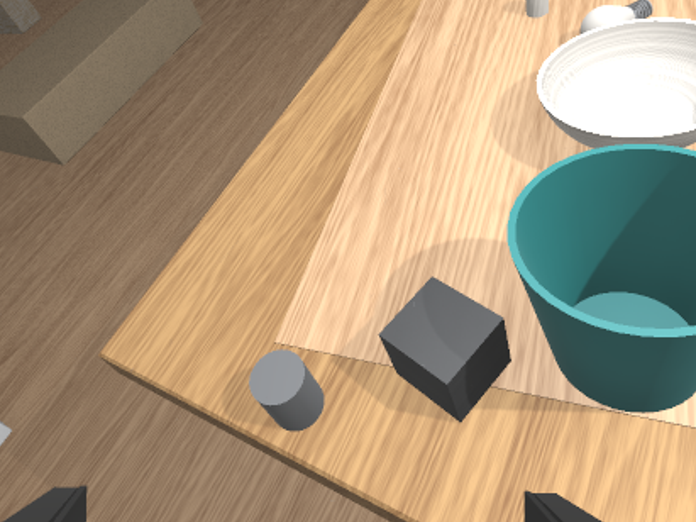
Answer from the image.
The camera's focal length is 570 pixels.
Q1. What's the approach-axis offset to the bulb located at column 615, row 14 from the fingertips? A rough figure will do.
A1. Moving straight along its axis, the tool tip reaches the level of the bulb located at column 615, row 14 after 11 inches.

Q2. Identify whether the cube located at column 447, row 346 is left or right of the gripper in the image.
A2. To bring the tool in line with the cube located at column 447, row 346, nudge it right.

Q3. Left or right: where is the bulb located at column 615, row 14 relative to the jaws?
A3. The bulb located at column 615, row 14 is positioned to the gripper's right.

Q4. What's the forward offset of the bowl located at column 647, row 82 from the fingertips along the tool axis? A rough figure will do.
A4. Depth-wise, along the approach, the bowl located at column 647, row 82 lies in front of the fingers by 10 inches.

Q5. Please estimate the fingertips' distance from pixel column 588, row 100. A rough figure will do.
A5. Pixel column 588, row 100 is located 14 inches from the end effector's fingertips.

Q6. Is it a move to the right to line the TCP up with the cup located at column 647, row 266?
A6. Yep.

